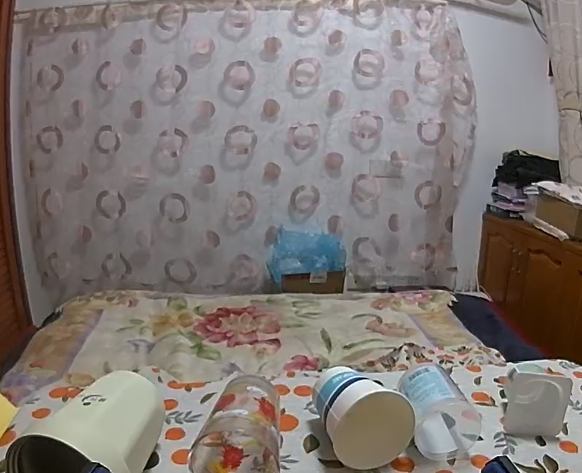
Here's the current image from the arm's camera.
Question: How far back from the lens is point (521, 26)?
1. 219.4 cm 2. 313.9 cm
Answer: 1

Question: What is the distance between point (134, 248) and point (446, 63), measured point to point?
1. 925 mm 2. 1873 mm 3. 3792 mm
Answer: 2

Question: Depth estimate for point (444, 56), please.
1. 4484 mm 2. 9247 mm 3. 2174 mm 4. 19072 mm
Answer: 3

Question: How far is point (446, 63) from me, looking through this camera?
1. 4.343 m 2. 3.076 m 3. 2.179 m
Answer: 3

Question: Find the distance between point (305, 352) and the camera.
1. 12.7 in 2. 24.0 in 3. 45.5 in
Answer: 3

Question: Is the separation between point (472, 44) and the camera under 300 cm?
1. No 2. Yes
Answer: 2

